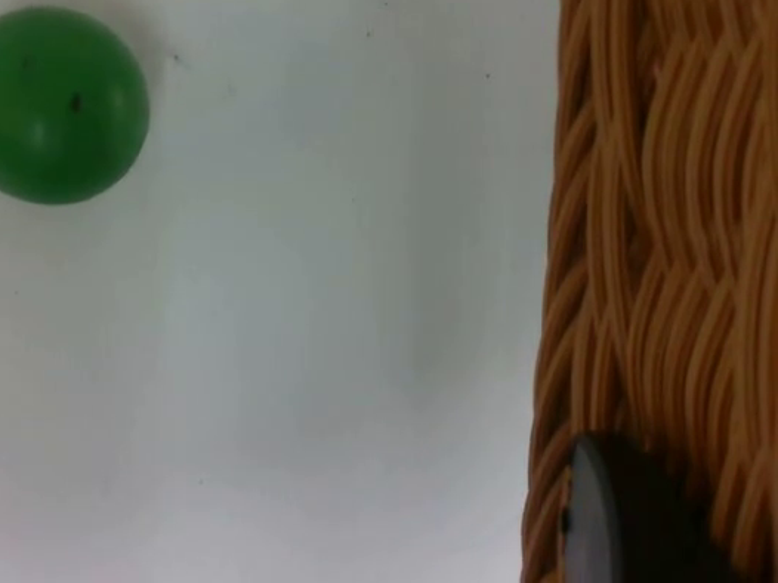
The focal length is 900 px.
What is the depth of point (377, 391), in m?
0.293
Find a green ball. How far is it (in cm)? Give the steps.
Location: (51, 104)
Edges: (48, 8), (48, 204)
Apparent span = 204 - 8 = 196 px
True span: about 4.3 cm
Depth = focal length * true span / apparent span = 900 * 4.3 / 196 = 19.7 cm
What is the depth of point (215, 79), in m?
0.250
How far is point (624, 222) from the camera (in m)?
0.111
